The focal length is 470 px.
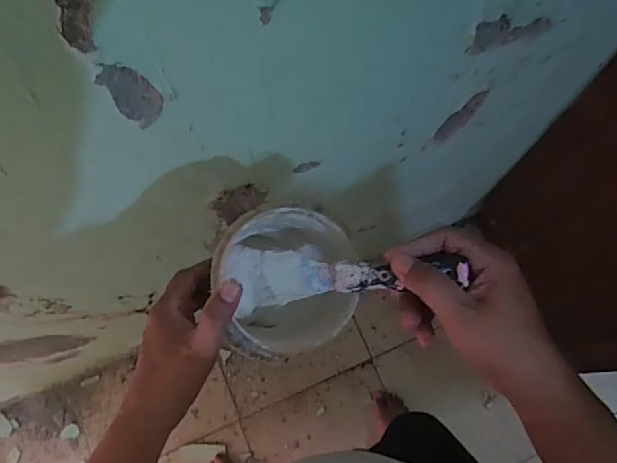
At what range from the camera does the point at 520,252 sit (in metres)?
1.33

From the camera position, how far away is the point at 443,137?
0.79 meters

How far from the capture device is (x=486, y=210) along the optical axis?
135.7cm

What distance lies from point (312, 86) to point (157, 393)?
347 millimetres

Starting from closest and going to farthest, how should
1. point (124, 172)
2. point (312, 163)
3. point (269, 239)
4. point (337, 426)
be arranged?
point (269, 239), point (124, 172), point (312, 163), point (337, 426)

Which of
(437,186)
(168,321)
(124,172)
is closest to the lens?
(168,321)

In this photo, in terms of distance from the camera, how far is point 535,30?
59.3cm

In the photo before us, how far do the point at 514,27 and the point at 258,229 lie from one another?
0.41 metres

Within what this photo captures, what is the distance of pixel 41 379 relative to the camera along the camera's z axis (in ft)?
4.37

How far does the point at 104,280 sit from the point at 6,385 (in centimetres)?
79.2

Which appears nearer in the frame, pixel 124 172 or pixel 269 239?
pixel 269 239

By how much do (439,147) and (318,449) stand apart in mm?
876

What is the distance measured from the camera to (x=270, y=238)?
44.9 centimetres

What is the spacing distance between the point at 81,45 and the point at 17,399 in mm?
1291

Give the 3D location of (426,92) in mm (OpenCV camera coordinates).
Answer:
(156, -184, 625)

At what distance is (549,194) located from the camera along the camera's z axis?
113.7cm

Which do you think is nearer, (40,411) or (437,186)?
(437,186)

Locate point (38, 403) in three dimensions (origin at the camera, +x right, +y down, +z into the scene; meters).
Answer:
(-0.761, 0.485, 1.332)

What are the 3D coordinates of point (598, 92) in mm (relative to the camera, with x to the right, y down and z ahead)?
(524, -251, 852)

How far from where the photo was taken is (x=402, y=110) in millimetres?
647

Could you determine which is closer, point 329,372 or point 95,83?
point 95,83

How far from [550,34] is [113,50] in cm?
54.7

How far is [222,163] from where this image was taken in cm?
59.1
